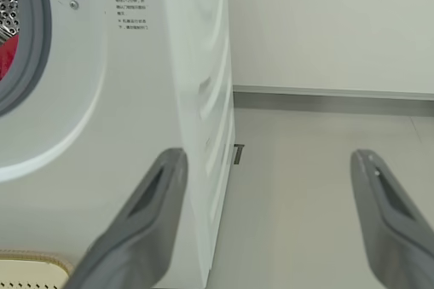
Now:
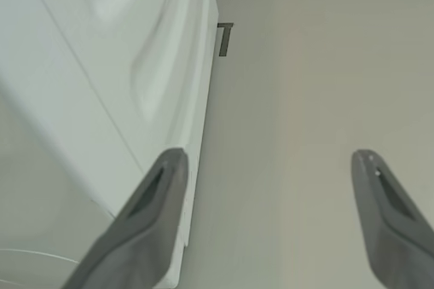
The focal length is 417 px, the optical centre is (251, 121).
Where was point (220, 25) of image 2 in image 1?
[235, 145]
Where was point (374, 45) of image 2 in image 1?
[339, 165]
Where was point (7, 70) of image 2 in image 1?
[182, 125]
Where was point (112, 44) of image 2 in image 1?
[201, 130]
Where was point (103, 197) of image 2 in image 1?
[191, 200]
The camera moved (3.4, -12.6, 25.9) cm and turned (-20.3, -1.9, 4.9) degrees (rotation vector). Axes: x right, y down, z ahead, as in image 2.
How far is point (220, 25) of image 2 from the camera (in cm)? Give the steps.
In image 1: (235, 145)
Lens distortion: small
With the camera's turn undone = (235, 145) rotated by (20.3, 1.9, -4.9) degrees = (244, -6)
Shift in y = -6 - 25 = -31 px
Pixels from centre = -6 - 121 = -127 px
Depth = (focal length * move down - pixels from centre * move ahead) / shift = (417 * (-12.6) - (-127) * 25.9) / (-31) = (-5254.2 - (-3289.3)) / (-31) = -1964.9 / (-31) = 63.4 cm
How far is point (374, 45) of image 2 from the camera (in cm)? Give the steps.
In image 1: (339, 165)
Lens distortion: small
With the camera's turn undone = (339, 165) rotated by (20.3, 1.9, -4.9) degrees = (354, 6)
Shift in y = 6 - 45 = -39 px
Pixels from centre = 6 - 121 = -115 px
Depth = (focal length * move down - pixels from centre * move ahead) / shift = (417 * (-12.6) - (-115) * 25.9) / (-39) = (-5254.2 - (-2978.5)) / (-39) = -2275.7 / (-39) = 58.4 cm
